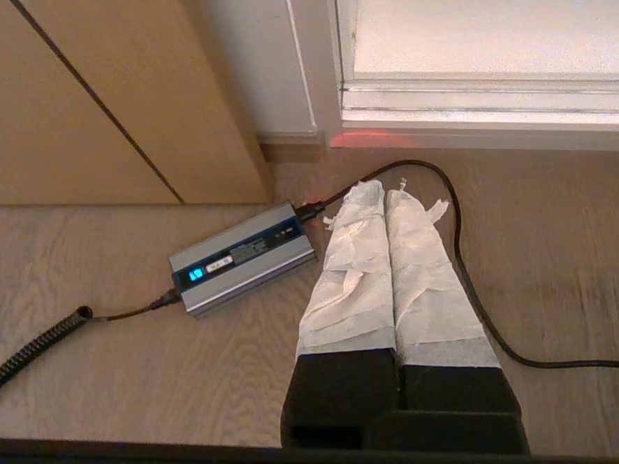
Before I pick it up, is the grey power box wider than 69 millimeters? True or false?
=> true
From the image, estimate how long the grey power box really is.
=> approx. 209 millimeters
